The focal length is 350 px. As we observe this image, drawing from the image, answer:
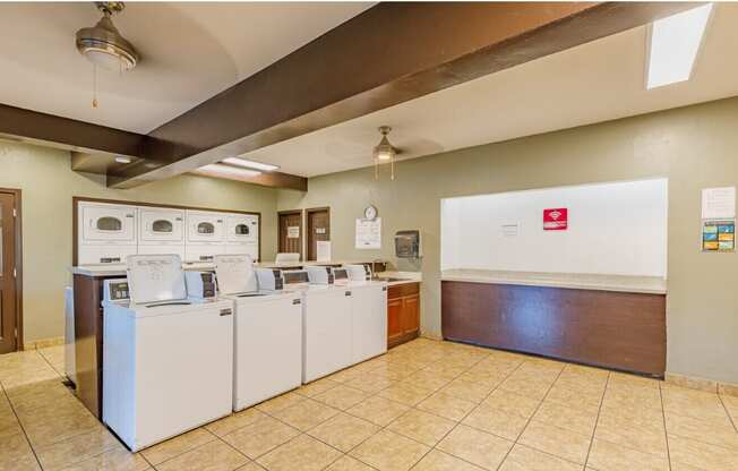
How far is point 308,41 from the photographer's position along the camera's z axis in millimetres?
2184

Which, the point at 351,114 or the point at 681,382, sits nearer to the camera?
the point at 351,114

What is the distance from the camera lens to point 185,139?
11.1 ft

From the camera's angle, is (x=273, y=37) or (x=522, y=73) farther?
(x=522, y=73)

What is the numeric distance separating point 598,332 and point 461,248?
6.84 feet

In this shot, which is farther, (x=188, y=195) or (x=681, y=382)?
(x=188, y=195)

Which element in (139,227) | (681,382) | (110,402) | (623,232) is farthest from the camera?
(139,227)

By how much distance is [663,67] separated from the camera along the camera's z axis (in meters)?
2.55

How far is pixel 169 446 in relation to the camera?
2346mm

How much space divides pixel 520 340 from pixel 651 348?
49.0 inches

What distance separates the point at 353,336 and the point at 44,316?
4148 mm

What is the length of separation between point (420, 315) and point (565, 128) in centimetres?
297

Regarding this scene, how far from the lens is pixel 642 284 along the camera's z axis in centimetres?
361

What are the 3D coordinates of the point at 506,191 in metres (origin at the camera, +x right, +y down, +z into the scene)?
(1.70, -0.54, 4.34)

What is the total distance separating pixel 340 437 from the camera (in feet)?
8.03

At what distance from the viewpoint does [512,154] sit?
14.0 ft

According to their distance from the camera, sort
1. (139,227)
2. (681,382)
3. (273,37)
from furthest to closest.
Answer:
(139,227) → (681,382) → (273,37)

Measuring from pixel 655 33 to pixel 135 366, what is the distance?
3.81 metres

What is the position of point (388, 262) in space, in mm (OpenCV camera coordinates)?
(305, 410, 5410)

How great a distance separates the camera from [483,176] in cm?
449

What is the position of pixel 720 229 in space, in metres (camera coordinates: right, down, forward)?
(3.13, -0.06, 3.13)

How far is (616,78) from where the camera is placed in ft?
8.79

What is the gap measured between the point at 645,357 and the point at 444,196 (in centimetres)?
279
